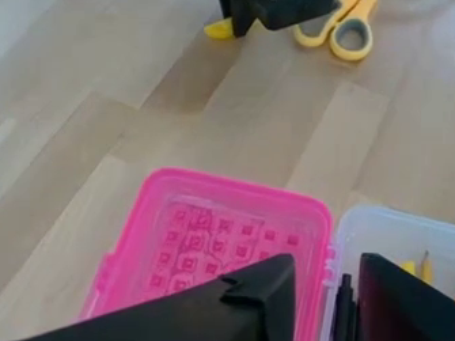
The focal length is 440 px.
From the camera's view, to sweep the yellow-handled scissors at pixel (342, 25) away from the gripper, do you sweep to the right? yes
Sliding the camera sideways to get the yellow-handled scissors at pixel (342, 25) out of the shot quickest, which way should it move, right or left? left
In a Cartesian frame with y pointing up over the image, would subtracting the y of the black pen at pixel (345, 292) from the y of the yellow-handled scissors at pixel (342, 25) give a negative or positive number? positive
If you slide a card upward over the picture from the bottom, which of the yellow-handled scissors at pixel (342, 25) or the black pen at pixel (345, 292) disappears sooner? the black pen
